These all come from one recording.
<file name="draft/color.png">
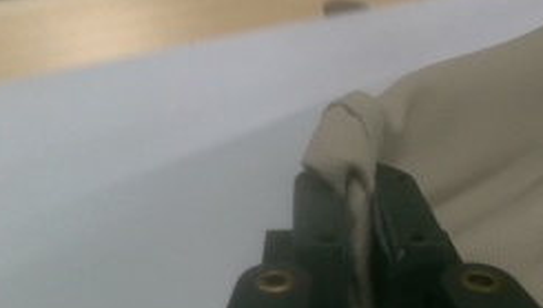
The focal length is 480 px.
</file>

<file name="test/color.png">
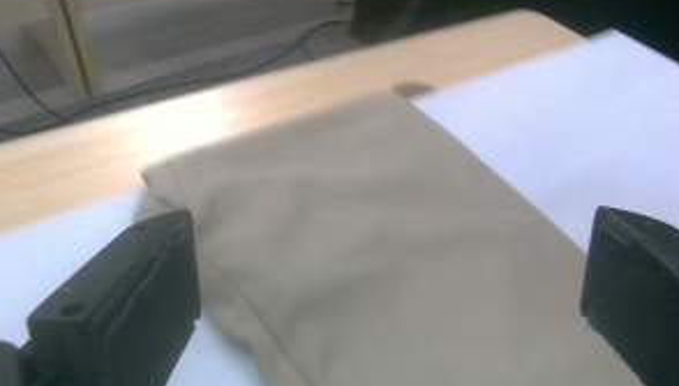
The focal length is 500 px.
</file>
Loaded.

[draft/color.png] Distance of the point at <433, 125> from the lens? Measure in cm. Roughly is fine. about 16 cm
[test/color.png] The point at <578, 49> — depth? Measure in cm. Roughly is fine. about 48 cm
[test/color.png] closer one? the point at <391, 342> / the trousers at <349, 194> the point at <391, 342>
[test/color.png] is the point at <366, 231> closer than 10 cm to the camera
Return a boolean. false
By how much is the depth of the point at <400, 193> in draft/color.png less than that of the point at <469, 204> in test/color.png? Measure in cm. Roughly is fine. 21 cm
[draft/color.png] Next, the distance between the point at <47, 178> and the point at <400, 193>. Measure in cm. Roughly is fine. about 16 cm
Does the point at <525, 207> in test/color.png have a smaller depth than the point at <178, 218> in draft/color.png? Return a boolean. false
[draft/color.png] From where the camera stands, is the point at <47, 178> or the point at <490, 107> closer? the point at <490, 107>
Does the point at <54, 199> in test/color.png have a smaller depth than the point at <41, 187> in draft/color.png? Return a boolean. false
